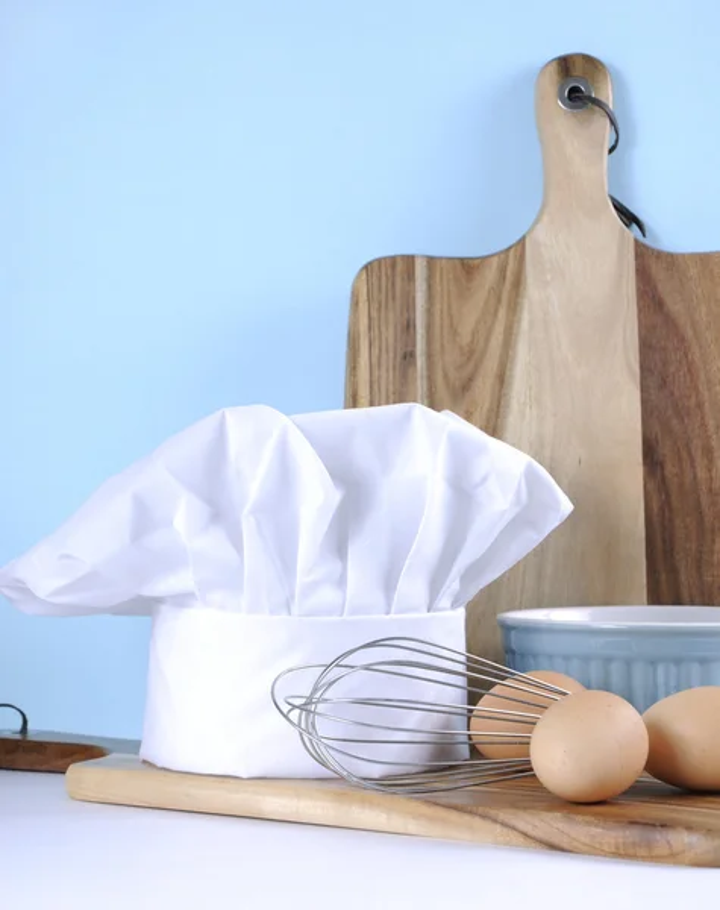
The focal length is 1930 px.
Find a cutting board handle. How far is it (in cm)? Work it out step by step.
Location: (573, 141)
Endpoints: (570, 55), (578, 217)
Span in pixels = sqrt((578 - 570)^2 + (217 - 55)^2) = 162 px
Physical span: about 8.7 cm
Distance from the camera = focal length * physical span / span in pixels = 1930 * 8.7 / 162 = 103.6 cm
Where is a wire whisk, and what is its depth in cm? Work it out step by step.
Location: (414, 716)
Endpoints: (275, 704), (535, 722)
Span in pixels = sqrt((535 - 275)^2 + (722 - 704)^2) = 261 px
Physical span: about 11.4 cm
Distance from the camera = focal length * physical span / span in pixels = 1930 * 11.4 / 261 = 84.3 cm
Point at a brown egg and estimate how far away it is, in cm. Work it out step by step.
Location: (588, 746)
Endpoints: (534, 771), (643, 724)
Span in pixels = sqrt((643 - 534)^2 + (771 - 724)^2) = 119 px
Physical span: about 4.8 cm
Distance from the camera = focal length * physical span / span in pixels = 1930 * 4.8 / 119 = 77.8 cm
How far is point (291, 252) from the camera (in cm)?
110.4
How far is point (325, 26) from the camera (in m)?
1.11
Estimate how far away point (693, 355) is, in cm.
101.2
